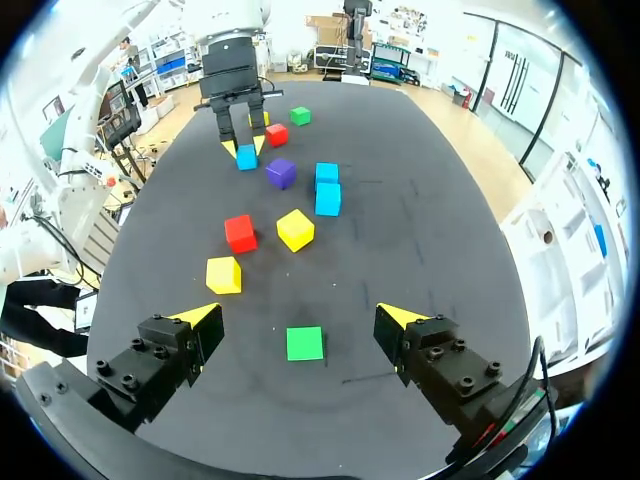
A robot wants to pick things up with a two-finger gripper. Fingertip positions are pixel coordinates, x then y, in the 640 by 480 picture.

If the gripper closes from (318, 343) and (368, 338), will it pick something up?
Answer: No

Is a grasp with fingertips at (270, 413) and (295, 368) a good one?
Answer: No

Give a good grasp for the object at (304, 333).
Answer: [[278, 344], [331, 343]]

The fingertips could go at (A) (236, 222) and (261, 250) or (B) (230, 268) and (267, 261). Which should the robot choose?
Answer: A

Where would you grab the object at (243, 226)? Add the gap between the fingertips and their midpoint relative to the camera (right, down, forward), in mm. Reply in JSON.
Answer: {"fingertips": [[223, 244], [264, 232]], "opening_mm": 53, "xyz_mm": [-76, 6, 247]}

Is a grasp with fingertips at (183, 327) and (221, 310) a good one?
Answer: No

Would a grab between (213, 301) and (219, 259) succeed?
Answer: Yes

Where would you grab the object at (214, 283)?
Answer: [[208, 289], [247, 269]]

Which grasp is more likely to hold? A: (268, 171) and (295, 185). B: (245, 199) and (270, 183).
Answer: A

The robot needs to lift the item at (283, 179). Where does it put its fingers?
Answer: [[260, 182], [299, 169]]

